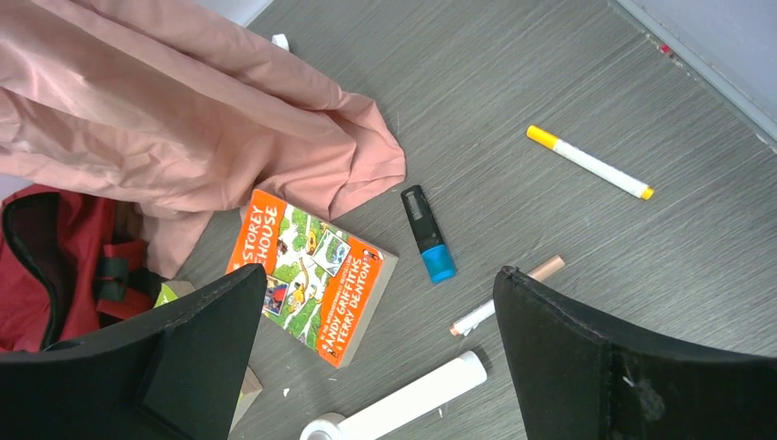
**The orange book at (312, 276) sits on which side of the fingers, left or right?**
left

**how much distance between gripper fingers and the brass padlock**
I don't see the brass padlock anywhere in the frame.

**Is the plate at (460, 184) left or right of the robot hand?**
No plate in view, so I can't say.

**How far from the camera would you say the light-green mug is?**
I'd need a view that shows the light-green mug, and this one doesn't.

